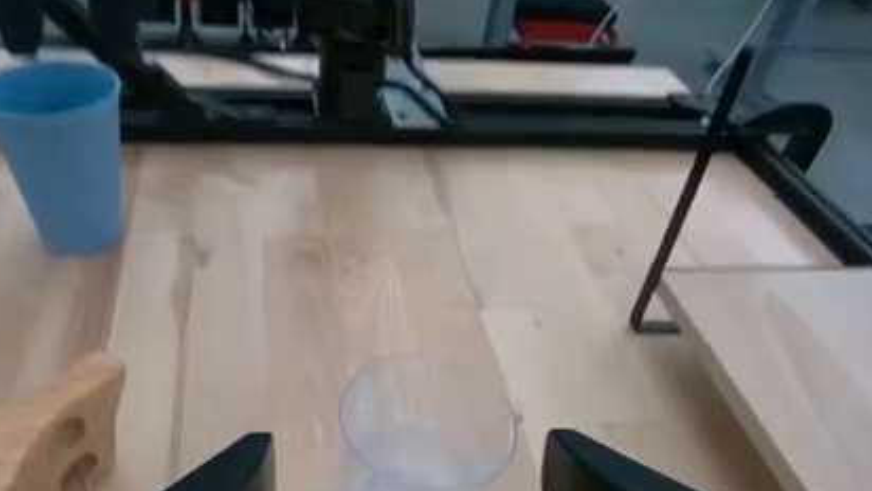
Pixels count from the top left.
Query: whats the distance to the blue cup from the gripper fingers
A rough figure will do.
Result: About 14 inches.
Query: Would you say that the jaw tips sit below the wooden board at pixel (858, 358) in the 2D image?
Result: Yes.
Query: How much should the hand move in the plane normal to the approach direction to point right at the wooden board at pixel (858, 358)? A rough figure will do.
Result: The gripper should go 11 inches right and 3 inches down.
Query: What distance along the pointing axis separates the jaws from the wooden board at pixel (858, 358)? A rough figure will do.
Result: Estimated 10 inches.
